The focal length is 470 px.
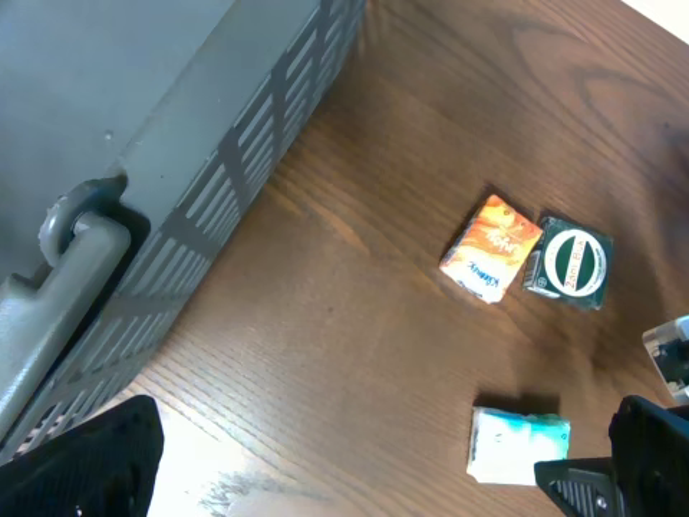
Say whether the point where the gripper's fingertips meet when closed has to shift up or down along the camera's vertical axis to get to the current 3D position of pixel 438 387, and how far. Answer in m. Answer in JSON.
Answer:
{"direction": "down", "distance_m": 0.071}

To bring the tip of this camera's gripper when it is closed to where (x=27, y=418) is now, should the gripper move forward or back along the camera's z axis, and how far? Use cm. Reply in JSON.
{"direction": "forward", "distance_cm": 7.5}

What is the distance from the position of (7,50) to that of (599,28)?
515 millimetres

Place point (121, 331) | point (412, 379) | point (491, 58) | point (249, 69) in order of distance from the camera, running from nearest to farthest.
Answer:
point (249, 69) → point (121, 331) → point (412, 379) → point (491, 58)

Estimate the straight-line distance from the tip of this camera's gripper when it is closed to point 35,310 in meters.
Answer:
0.120

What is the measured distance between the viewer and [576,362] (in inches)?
15.27

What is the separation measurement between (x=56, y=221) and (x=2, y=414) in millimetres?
61

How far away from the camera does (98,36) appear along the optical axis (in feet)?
1.270

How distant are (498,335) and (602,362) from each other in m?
0.099

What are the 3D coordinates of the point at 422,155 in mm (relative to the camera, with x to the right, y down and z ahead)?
(69, -89, 401)

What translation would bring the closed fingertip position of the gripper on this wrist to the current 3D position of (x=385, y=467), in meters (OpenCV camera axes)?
(0.026, 0.131, 0.270)

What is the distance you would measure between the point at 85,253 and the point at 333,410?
254 millimetres

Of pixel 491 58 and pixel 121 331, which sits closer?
pixel 121 331

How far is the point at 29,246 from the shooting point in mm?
363

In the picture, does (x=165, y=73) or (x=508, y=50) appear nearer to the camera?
(x=165, y=73)

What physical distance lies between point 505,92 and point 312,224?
216 mm

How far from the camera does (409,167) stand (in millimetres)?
398

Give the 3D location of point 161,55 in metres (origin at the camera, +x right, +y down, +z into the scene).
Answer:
(-0.147, -0.164, 0.388)

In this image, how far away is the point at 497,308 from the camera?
1.275 feet

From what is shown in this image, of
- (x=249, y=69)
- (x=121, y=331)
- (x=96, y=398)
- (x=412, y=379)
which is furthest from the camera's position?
(x=412, y=379)

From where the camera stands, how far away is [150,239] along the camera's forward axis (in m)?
0.178

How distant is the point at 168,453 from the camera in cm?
35.4

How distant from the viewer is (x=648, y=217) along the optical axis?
411mm

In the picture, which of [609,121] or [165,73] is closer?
[165,73]

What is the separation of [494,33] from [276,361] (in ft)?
1.154

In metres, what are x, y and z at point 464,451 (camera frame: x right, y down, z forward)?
(0.098, 0.157, 0.371)

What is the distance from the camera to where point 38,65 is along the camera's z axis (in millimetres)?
381
